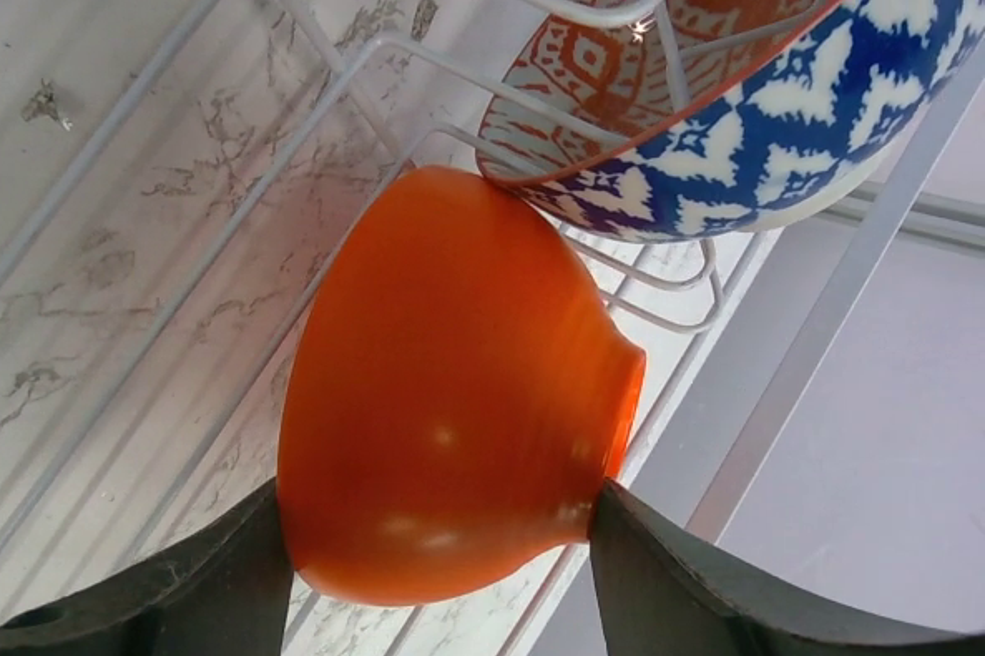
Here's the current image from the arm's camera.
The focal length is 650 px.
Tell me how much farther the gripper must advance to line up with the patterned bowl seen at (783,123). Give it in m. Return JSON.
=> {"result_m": 0.016}
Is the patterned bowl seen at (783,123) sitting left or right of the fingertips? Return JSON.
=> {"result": "right"}
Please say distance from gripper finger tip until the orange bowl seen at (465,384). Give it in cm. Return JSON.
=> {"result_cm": 3.9}
